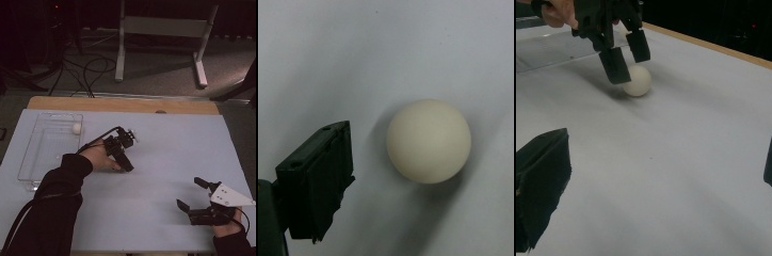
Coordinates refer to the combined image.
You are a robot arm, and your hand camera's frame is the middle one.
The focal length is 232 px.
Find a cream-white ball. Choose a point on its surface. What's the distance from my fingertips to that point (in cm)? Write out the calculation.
Where the fingertips would meet: pixel (436, 143), depth ~ 11.4 cm
Cream-white ball: pixel (429, 142), depth ~ 9.2 cm
Forward = object depth - fingertip depth = 9.2 - 11.4 = -2.2 cm
Right of the fingertips ~ -0.5 cm
Down from the fingertips ~ -0.2 cm
Distance = sqrt(forward**2 + right**2 + down**2) = sqrt((-2.2)**2 + (-0.5)**2 + (-0.2)**2) = 2.3 cm
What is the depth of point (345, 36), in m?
0.130
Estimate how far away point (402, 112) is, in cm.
10.2
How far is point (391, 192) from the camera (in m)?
0.128
